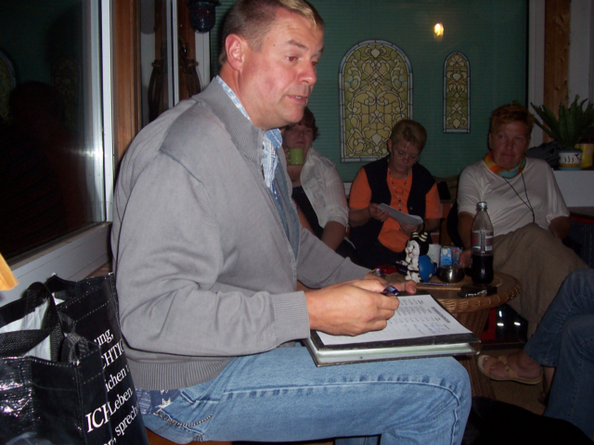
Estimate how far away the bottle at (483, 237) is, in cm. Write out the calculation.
Endpoints: (482, 201), (481, 284)
Physical size ≈ 24.4 cm
Apparent size = sqrt((482 - 481)^2 + (284 - 201)^2) = 83 px
Focal length ≈ 580 px
Depth = focal length * physical size / apparent size = 580 * 24.4 / 83 = 170.5 cm
